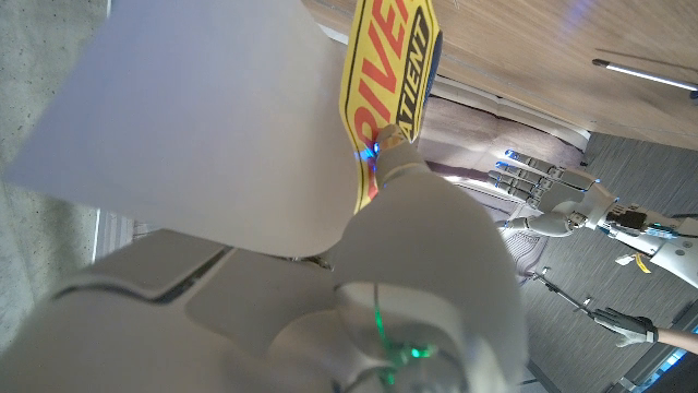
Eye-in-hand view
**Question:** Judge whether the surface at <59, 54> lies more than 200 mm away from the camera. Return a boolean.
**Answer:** true

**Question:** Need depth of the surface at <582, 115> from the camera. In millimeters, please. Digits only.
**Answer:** 627

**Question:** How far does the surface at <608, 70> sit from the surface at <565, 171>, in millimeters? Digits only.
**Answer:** 183

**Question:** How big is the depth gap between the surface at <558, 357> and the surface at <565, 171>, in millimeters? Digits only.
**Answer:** 1341

